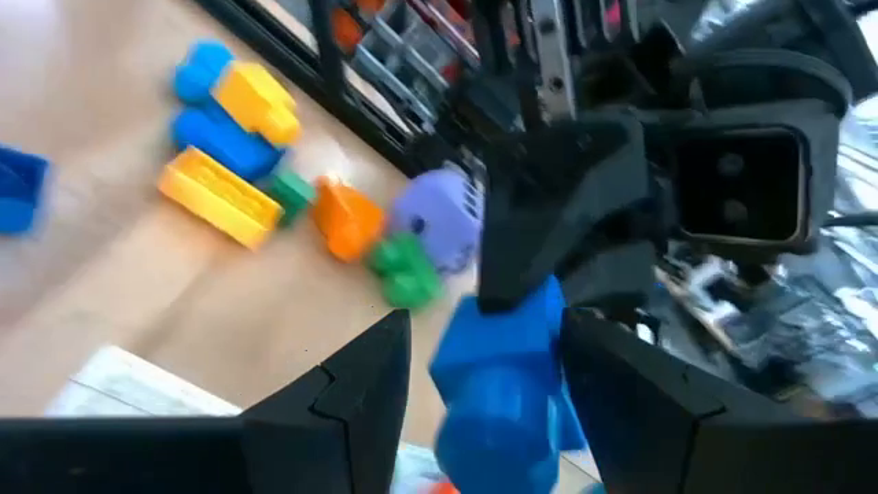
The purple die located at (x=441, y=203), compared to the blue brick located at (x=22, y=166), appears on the right side in the image.
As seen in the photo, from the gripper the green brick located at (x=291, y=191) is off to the left.
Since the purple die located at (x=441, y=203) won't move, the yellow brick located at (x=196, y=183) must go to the right in the image to meet it.
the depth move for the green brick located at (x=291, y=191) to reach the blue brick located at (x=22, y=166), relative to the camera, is closer
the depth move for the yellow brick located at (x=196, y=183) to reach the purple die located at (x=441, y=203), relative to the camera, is farther
